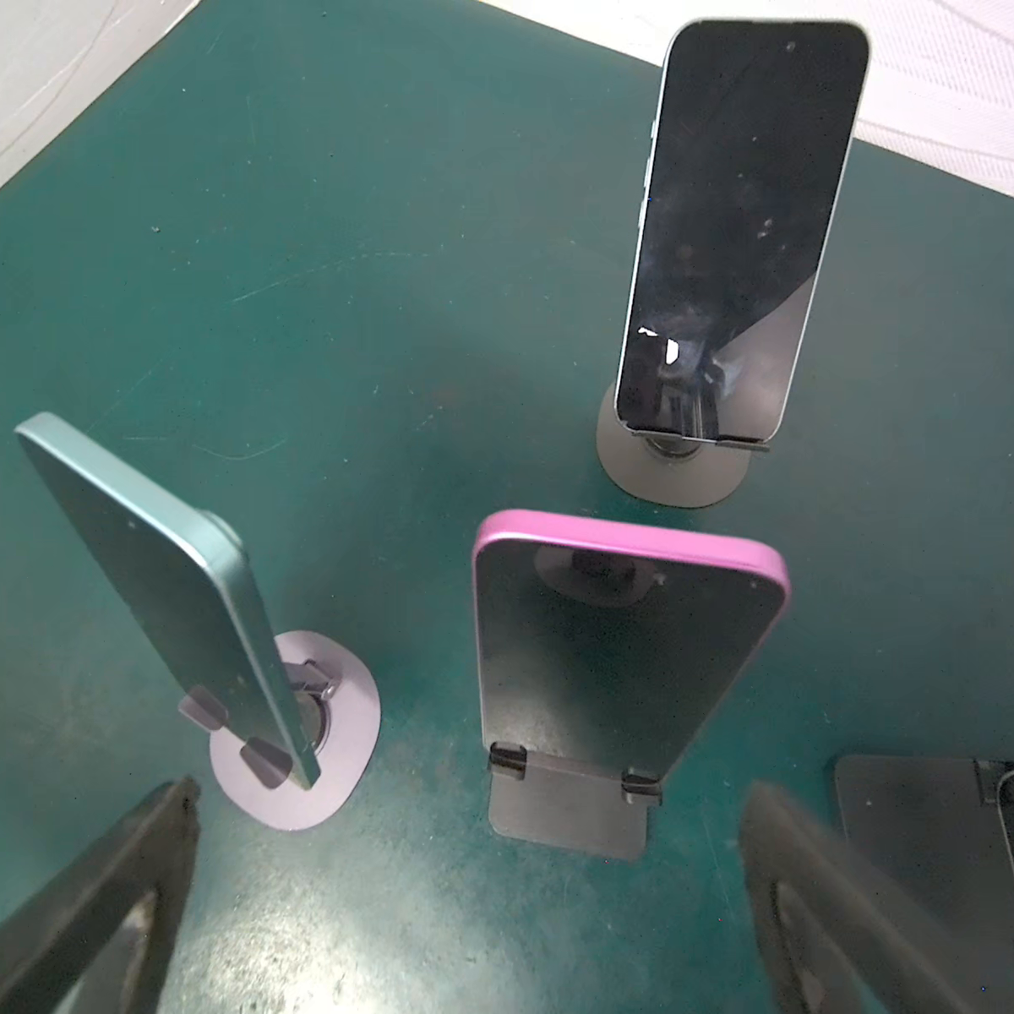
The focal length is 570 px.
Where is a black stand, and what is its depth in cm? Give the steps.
Location: (566, 812)
Opposite edges: (491, 786), (647, 823)
Span in the image = √((647 − 491)² + (823 − 786)²) = 160 px
Actual span ≈ 6.9 cm
Distance = focal length × actual span ÷ span in the image = 570 × 6.9 ÷ 160 = 24.6 cm
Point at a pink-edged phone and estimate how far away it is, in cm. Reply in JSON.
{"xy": [618, 649], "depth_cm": 15.4}
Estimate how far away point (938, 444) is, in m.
0.302
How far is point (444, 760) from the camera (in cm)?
27.4
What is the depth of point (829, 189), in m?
0.215
